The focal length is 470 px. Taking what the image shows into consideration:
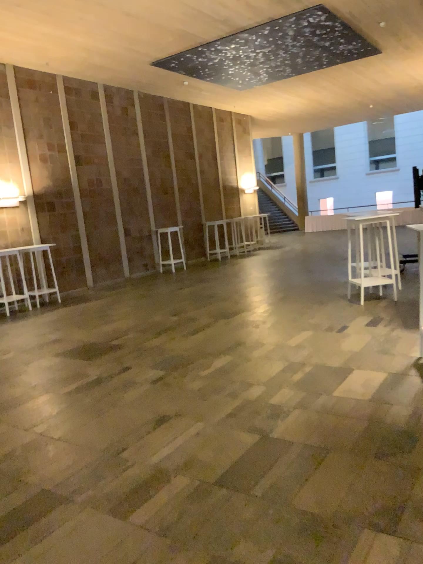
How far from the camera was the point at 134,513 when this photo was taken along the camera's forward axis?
7.85 ft

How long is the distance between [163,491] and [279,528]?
694mm

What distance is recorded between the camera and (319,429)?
306cm

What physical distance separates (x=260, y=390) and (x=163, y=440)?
99 cm

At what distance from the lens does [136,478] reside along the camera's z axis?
270 centimetres

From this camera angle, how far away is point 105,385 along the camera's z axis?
13.9 feet

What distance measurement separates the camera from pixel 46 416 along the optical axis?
3709 millimetres

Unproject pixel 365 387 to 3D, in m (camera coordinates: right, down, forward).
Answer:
(1.19, 0.86, 3.62)

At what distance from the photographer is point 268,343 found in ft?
16.2

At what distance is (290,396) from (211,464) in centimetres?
105

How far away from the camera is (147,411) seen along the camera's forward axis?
3.58m

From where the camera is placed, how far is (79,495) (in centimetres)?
259

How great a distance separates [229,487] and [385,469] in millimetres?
854

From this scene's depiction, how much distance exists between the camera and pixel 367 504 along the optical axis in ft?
7.47

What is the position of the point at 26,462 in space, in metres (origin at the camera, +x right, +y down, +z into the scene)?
(-1.17, 1.19, 3.01)

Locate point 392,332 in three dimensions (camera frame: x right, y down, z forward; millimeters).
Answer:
(1878, 588, 4879)
